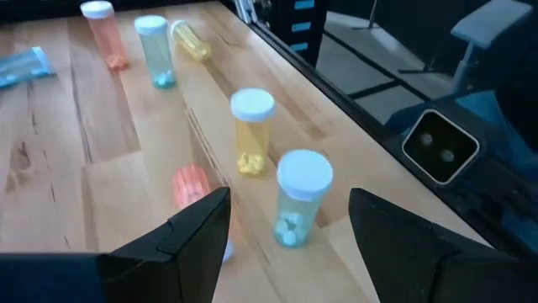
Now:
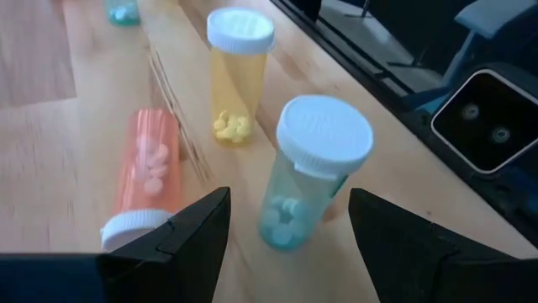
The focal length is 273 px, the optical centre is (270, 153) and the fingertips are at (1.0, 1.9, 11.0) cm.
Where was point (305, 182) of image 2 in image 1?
[297, 203]
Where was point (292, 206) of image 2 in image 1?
[294, 218]
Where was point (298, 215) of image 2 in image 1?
[299, 224]
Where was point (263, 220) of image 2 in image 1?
[276, 228]
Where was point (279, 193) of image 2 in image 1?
[284, 210]
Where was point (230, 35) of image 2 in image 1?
[245, 111]
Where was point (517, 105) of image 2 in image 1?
[454, 134]
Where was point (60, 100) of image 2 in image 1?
[131, 153]
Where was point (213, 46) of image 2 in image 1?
[236, 117]
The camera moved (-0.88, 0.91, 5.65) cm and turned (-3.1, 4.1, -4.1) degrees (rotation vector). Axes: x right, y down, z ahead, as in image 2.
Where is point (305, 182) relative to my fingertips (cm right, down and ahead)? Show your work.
Same point in image 1: (297, 203)
Lens distortion: small
With the camera's turn undone = (297, 203) rotated by (3.1, -4.1, 4.1) degrees = (274, 189)
Parallax in x = 274 - 305 = -31 px
Pixels from centre = 274 - 270 = 4 px
Depth = (focal length * move right - pixels from centre * move ahead) / parallax = (273 * (-0.88) - 4 * 5.65) / (-31) = (-240.24 - 22.6) / (-31) = -262.84 / (-31) = 8.5 cm
Right of the camera = (x - centre x) * depth / focal length = (305 - 270) * 8.5 / 273 = 1.1 cm
Down from the camera = (y - centre y) * depth / focal length = (182 - 153) * 8.5 / 273 = 0.9 cm
From the fingertips = (right, down, depth) - fingertips = (1.1, 0.9, 8.5) - (1.0, 1.9, 11.0) = (0.1, -1.0, -2.5) cm
Between the fingers? maybe
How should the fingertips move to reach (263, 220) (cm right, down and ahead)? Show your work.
Same point in image 1: (276, 228)
Lens distortion: small, but the parallax is too slight for a reliable depth
Depth ≈ 11.3 cm
Right of the camera = (x - centre x) * depth / focal length = (263 - 270) * 11.3 / 273 = -0.3 cm
Down from the camera = (y - centre y) * depth / focal length = (220 - 153) * 11.3 / 273 = 2.8 cm
From the fingertips = (right, down, depth) - fingertips = (-0.3, 2.8, 11.3) - (1.0, 1.9, 11.0) = (-1.3, 0.9, 0.3) cm
Between the fingers? yes
